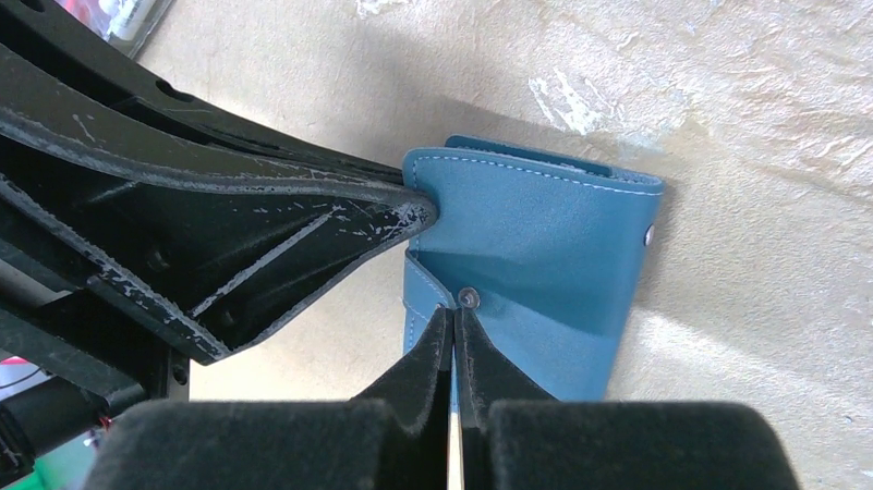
Q: On which side, left or right, of the fingers is the wallet @ <544, 249>?
A: right
